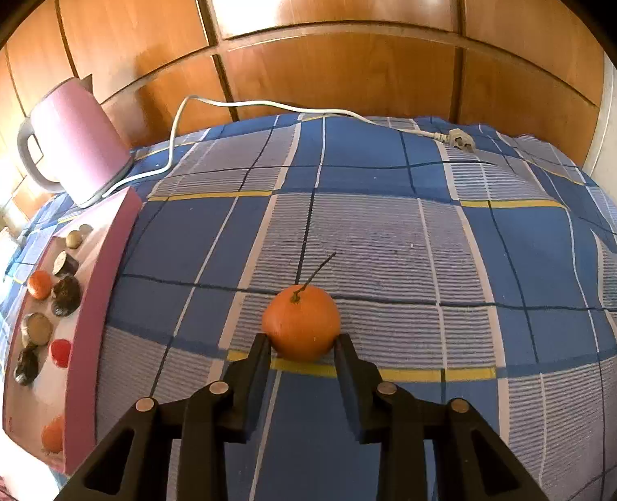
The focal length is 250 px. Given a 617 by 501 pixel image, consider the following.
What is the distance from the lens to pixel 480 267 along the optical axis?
0.505 ft

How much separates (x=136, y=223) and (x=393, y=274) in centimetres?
26.5

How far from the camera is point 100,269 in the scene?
0.518ft

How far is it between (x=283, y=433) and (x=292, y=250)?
0.124m

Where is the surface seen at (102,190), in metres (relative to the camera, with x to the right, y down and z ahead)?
(-0.353, -0.116, 0.314)

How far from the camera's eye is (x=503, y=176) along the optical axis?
0.185 m

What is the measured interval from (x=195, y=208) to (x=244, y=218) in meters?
0.065

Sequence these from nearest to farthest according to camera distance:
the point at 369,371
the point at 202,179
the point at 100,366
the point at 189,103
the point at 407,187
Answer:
the point at 369,371
the point at 100,366
the point at 407,187
the point at 202,179
the point at 189,103

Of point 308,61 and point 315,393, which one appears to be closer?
point 315,393

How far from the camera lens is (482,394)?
9.7 cm

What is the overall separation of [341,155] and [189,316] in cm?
22.3

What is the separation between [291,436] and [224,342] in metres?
0.070

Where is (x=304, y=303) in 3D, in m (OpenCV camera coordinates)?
(-0.002, 0.023, 0.108)

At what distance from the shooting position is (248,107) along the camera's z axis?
38.2 cm

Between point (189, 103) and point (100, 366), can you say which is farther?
point (189, 103)

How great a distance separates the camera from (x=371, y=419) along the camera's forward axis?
0.197 feet

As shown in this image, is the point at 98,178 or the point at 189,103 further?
the point at 189,103

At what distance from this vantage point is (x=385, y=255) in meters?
0.172

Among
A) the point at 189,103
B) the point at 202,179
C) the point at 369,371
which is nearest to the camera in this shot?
the point at 369,371

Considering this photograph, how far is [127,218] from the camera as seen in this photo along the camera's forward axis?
0.716ft

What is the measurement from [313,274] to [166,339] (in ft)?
0.369

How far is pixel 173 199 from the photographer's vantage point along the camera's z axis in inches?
9.96

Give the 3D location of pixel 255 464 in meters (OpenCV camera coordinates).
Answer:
(-0.026, 0.106, 0.088)
